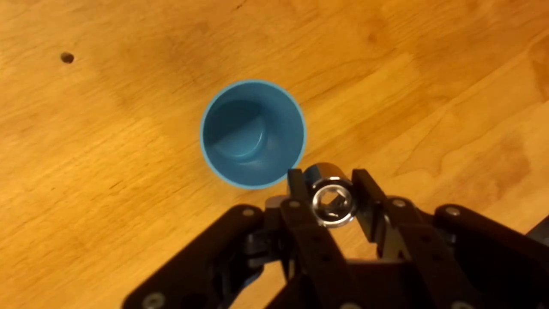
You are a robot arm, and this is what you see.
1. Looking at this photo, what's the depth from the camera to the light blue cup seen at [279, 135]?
27.0 centimetres
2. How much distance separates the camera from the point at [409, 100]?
34.5 centimetres
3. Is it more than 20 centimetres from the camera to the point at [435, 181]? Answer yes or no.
yes
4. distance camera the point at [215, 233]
10.5 centimetres
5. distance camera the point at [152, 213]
28.5 centimetres
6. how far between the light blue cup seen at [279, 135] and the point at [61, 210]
19.4 centimetres
